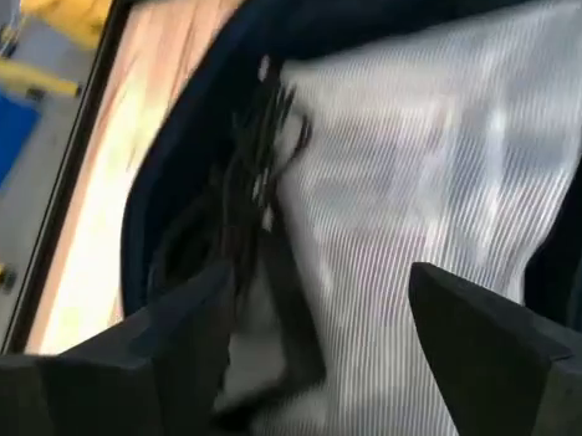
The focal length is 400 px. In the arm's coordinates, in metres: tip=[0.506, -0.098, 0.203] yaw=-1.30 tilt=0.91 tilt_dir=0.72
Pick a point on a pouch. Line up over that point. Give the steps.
Pouch: at (440, 186)
Going straight down, the gripper lands at: (423, 344)
Error right in the image ≈ 0.025 m
Error up in the image ≈ 0.085 m
Image right, in the arm's axes = (cos(yaw), sin(yaw)) = (cos(-1.30), sin(-1.30)) = (0.267, -0.964)
Image up, in the arm's axes = (-sin(yaw), cos(yaw)) = (0.964, 0.267)
Move = error right × image right + error up × image up = 0.025 × (0.267, -0.964) + 0.085 × (0.964, 0.267) = (0.089, -0.001) m
New position = tip + move = (0.506, -0.098) + (0.089, -0.001) = (0.595, -0.099) m
Distance to move = √(0.089² + (-0.001)²) = 0.089 m
Already lined up (within 0.02 m)? 0.089 ≥ 0.02, so no
